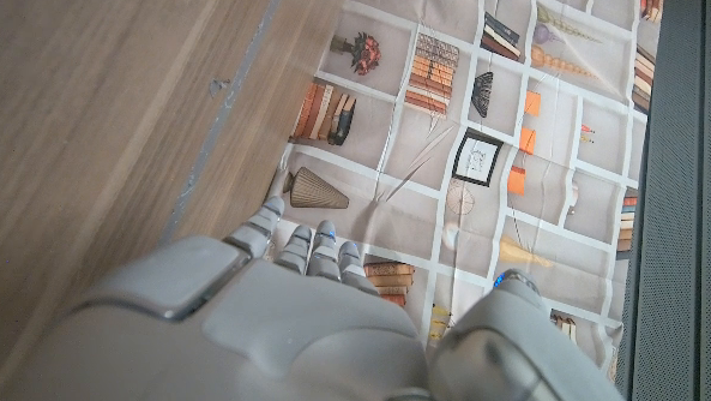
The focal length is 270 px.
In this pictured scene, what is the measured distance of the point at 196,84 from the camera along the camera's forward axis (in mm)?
211

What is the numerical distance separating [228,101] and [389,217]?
1.231ft

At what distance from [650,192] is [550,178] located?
1.125 meters

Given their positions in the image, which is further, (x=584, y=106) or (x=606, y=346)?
(x=584, y=106)

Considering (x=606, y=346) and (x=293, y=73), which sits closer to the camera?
(x=293, y=73)

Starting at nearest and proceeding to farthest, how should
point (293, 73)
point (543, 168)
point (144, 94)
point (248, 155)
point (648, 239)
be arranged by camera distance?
point (144, 94) < point (248, 155) < point (293, 73) < point (543, 168) < point (648, 239)

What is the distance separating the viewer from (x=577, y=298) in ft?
1.983

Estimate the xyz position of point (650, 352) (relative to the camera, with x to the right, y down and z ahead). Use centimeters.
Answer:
(116.7, 55.7, 103.5)

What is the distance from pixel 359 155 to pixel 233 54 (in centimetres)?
34.3

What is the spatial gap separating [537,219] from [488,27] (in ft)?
1.473

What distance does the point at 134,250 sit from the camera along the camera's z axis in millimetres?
199

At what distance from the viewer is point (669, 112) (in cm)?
134.2

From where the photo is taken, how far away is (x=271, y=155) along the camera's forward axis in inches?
18.23

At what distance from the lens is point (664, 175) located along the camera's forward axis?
4.097 ft

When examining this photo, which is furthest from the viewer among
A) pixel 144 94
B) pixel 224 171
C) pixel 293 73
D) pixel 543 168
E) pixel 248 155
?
pixel 543 168

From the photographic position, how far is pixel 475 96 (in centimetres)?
64.1

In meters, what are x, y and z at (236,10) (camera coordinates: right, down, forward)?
(-0.101, -0.148, 0.233)

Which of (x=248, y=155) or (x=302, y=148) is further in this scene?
(x=302, y=148)

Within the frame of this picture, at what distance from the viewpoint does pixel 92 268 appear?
0.547 feet

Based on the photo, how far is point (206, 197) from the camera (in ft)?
0.932

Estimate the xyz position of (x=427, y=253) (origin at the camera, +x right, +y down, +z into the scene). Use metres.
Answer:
(0.149, 0.103, 0.548)

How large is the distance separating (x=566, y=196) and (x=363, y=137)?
0.502 meters

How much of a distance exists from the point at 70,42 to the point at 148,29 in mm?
45
